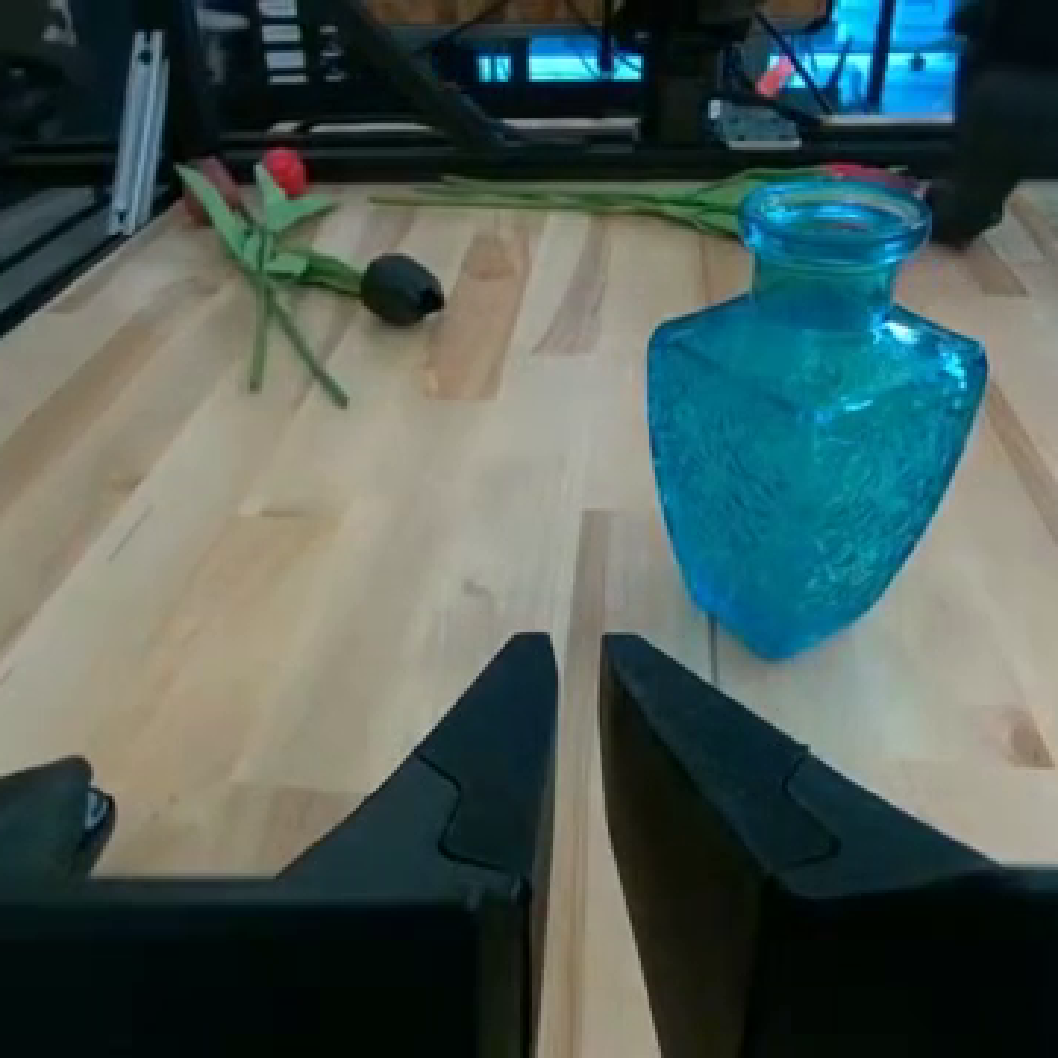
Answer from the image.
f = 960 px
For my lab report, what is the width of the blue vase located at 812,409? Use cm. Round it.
9
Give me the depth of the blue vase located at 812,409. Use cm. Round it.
23
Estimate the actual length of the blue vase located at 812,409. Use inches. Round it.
5
